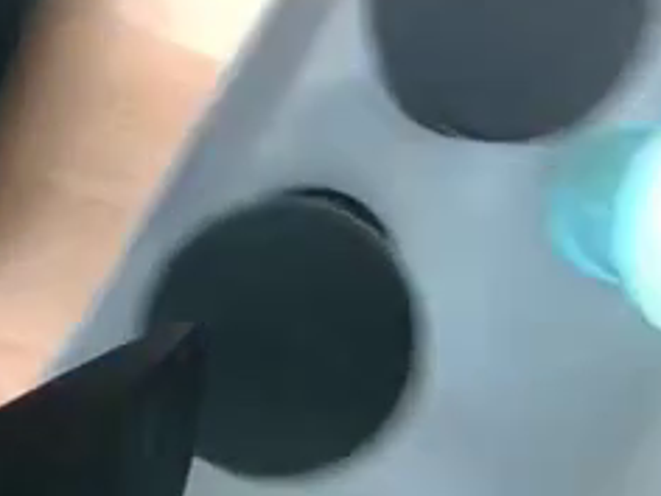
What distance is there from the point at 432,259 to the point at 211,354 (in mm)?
110

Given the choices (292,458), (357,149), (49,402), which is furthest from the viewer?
(357,149)

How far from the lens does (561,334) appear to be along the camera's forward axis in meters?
0.248

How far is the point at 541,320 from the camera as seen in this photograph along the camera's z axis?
0.248 m

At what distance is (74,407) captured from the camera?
3.29 inches

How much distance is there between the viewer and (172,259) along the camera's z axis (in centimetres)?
15.1

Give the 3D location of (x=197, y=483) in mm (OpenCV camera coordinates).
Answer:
(-36, 65, 258)

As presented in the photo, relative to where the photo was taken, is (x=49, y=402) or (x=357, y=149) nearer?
(x=49, y=402)

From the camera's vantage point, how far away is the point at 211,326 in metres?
0.150

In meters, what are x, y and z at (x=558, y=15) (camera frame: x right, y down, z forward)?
(0.037, -0.038, 0.142)

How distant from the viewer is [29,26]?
23.1 centimetres

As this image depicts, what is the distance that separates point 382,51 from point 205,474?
15.3 centimetres

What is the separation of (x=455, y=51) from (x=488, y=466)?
0.144 m

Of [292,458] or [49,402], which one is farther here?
[292,458]

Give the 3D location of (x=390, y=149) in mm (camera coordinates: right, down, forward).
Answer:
(17, -27, 247)

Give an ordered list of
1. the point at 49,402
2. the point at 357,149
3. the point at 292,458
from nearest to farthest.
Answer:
the point at 49,402 < the point at 292,458 < the point at 357,149

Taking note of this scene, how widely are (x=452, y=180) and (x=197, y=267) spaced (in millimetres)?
113

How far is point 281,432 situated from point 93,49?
142 mm

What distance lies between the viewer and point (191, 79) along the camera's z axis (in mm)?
250

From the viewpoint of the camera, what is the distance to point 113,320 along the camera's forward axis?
247mm

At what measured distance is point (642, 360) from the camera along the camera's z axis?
0.810ft

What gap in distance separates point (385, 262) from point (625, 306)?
0.122 meters
